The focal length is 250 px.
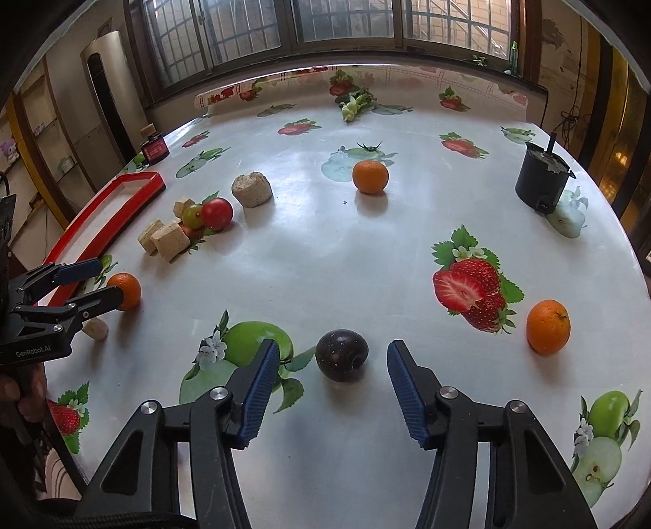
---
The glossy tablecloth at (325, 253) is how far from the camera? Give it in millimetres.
189 millimeters
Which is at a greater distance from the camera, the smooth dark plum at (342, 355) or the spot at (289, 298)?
the spot at (289, 298)
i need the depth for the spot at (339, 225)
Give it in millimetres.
206 millimeters
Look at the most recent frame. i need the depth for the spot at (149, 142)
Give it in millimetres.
369 millimeters
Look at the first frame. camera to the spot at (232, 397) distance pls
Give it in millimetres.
74 millimeters
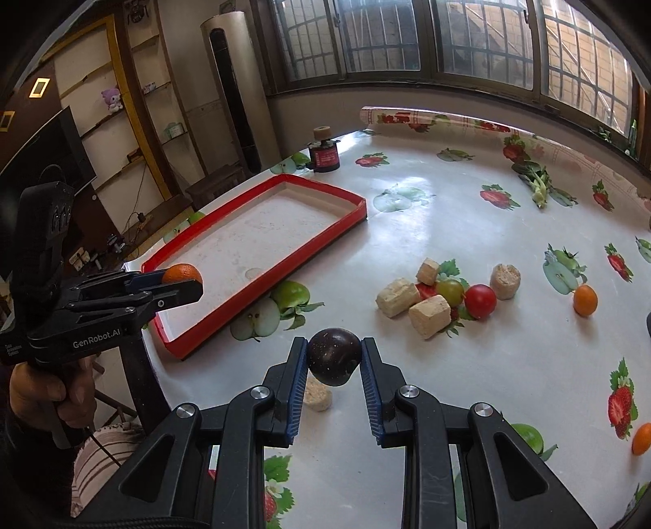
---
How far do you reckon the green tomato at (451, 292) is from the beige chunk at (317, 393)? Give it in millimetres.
146 millimeters
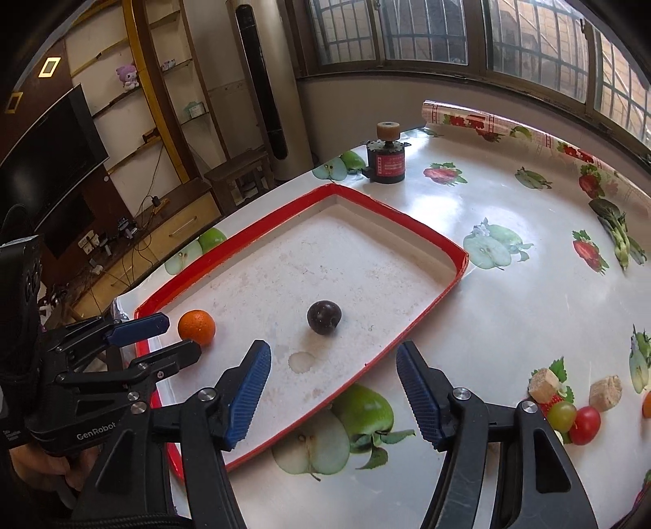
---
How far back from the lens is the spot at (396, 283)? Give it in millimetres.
228 millimeters
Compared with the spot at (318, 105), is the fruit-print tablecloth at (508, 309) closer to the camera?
yes
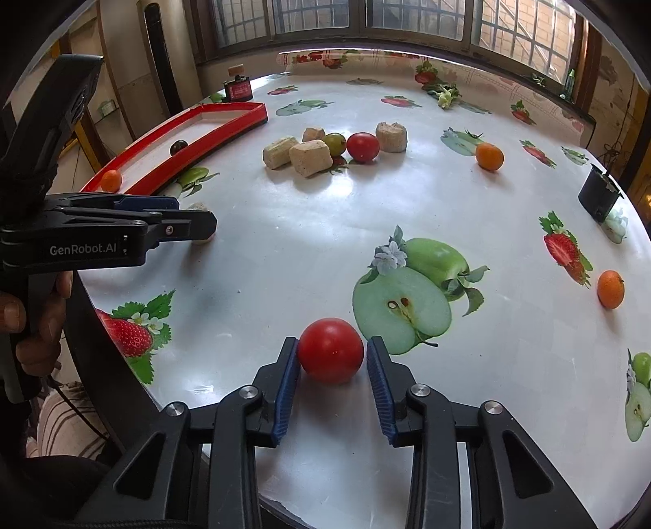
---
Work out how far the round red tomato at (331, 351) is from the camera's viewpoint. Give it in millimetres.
101 millimeters
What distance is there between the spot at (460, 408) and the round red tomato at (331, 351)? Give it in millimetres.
56 millimeters
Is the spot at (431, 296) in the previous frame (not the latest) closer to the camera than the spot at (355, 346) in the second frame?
no
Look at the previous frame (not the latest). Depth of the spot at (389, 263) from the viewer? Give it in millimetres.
246 millimeters
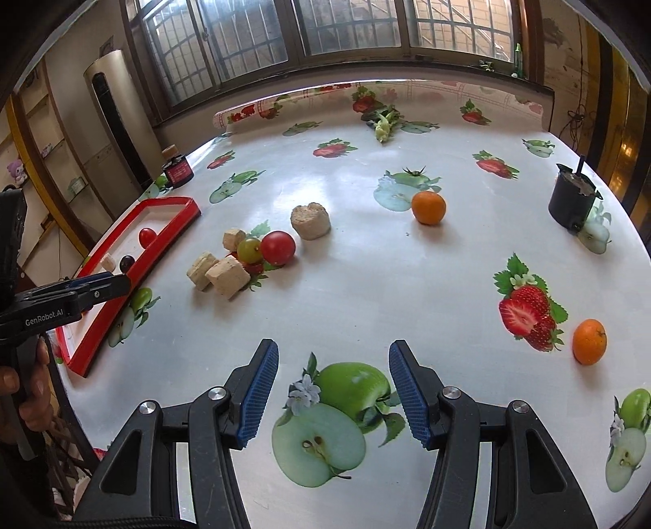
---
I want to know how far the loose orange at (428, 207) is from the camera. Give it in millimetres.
216 millimeters
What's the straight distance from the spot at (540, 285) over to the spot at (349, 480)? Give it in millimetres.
216 millimeters
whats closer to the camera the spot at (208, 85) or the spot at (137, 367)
the spot at (137, 367)
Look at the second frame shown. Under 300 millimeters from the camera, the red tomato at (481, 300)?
yes
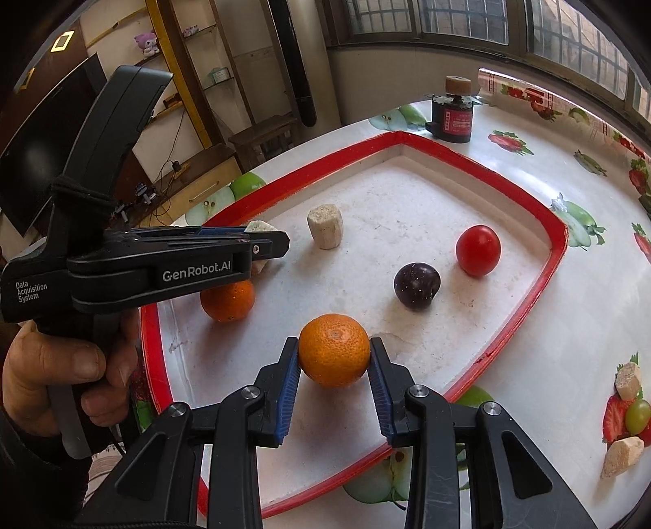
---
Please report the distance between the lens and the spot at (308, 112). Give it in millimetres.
1538 millimeters
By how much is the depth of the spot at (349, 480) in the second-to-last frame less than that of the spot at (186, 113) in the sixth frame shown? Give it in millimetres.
1189 millimeters
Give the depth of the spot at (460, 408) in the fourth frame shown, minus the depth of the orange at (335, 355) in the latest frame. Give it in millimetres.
-32 millimeters
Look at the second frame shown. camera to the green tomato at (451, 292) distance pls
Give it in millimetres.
212 millimeters
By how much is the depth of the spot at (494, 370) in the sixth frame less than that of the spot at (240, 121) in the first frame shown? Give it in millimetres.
345 millimeters
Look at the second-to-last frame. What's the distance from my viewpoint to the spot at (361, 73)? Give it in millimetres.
961 millimeters
